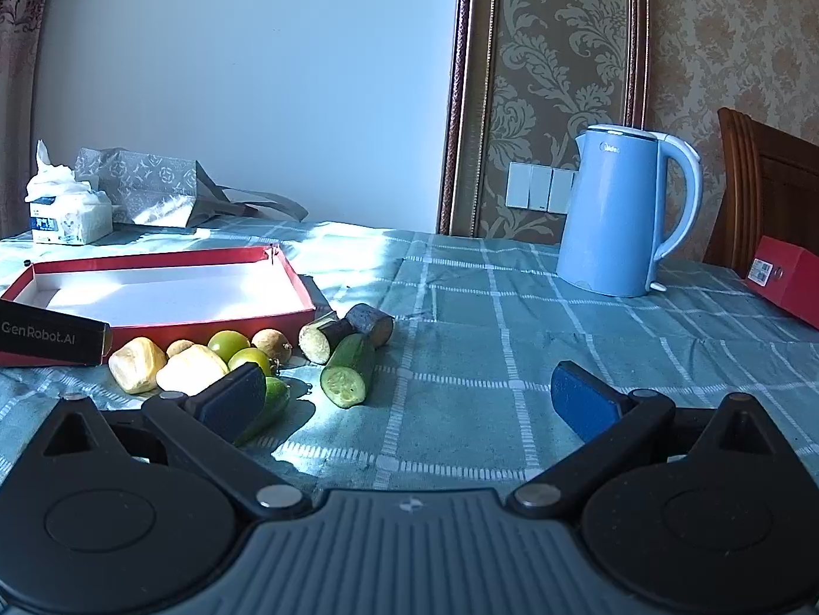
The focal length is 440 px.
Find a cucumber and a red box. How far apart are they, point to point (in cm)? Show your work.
Cucumber: pixel (349, 372), depth: about 29.0 cm
Red box: pixel (789, 276), depth: about 46.9 cm
Gap in the image plane: about 59.9 cm
Depth gap = 46.9 - 29.0 = 17.9 cm
Total distance = sqrt(gap in the image plane^2 + depth gap^2) = sqrt(59.9^2 + 17.9^2) = 62.5 cm
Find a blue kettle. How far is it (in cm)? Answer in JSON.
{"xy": [612, 252], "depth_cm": 56.1}
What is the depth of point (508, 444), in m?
0.27
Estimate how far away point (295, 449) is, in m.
0.25
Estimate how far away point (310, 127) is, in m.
0.93
